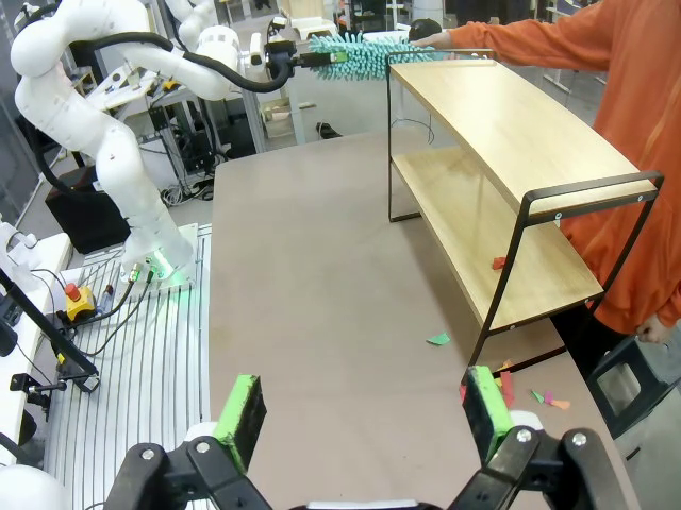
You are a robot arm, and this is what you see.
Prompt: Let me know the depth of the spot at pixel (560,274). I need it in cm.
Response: It's roughly 47.3 cm from the lens.

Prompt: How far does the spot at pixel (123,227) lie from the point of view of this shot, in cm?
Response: Its depth is about 216.1 cm.

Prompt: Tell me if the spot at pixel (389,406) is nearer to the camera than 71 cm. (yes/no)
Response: yes

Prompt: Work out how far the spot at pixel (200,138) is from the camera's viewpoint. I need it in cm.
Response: 232.2 cm.

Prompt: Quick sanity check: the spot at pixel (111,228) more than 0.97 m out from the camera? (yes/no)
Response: yes

